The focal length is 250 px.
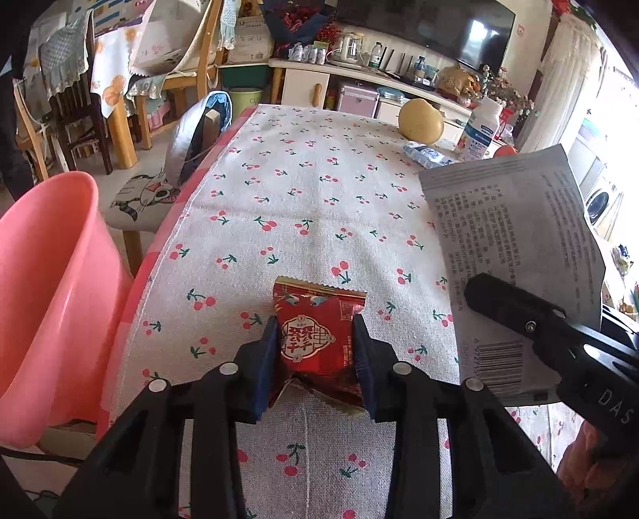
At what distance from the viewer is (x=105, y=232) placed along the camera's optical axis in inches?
4.84

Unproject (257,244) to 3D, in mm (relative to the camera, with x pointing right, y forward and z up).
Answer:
(-40, 165, 11)

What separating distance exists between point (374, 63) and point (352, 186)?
58.74 inches

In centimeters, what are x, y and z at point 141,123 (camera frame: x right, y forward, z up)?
(-98.8, 95.9, 77.7)

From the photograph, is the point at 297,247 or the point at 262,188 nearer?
the point at 297,247

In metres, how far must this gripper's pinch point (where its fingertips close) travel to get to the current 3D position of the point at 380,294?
0.049

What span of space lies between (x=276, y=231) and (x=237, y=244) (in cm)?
3.0

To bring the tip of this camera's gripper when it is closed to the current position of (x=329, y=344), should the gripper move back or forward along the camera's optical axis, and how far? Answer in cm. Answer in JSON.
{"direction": "back", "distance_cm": 3.0}

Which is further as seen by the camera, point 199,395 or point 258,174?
point 258,174

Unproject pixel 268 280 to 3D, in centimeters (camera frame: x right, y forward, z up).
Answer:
(-2.9, 14.8, -1.2)

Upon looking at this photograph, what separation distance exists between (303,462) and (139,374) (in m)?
0.095

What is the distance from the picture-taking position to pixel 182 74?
80.8 cm

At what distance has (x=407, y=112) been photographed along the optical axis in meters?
0.327

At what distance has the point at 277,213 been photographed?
0.611ft

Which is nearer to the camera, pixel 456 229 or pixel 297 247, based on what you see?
pixel 456 229

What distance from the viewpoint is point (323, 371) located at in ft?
0.302

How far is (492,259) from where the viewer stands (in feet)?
0.308

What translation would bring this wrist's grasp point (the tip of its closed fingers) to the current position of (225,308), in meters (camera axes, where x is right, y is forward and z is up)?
(-0.051, 0.001, 0.008)

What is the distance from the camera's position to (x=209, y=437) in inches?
1.81

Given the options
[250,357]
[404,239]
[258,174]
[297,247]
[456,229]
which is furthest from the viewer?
[258,174]

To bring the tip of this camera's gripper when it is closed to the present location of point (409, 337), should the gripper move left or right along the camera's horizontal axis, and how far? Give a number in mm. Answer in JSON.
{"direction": "right", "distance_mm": 57}

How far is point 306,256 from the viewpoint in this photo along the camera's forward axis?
16.4 centimetres

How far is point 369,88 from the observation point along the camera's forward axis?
1.095 meters

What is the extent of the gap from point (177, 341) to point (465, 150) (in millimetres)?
473

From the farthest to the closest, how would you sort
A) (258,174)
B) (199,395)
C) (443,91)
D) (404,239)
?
(443,91) > (258,174) > (404,239) > (199,395)

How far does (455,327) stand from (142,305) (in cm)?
17.7

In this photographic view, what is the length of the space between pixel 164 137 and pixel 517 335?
5.677ft
